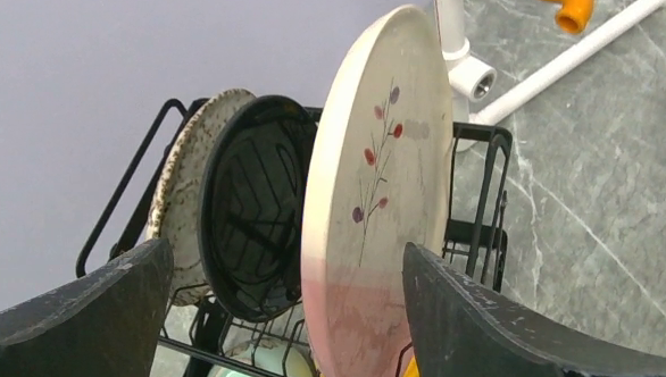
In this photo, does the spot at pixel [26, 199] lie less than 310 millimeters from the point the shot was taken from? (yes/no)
no
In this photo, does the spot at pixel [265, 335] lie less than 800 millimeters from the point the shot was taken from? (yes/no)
yes
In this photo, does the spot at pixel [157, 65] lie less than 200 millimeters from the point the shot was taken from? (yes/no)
no
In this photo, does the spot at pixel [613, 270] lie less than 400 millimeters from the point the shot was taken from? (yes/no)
no
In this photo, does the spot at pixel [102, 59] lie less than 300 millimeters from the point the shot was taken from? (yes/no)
no
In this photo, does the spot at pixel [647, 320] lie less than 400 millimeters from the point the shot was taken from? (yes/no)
no
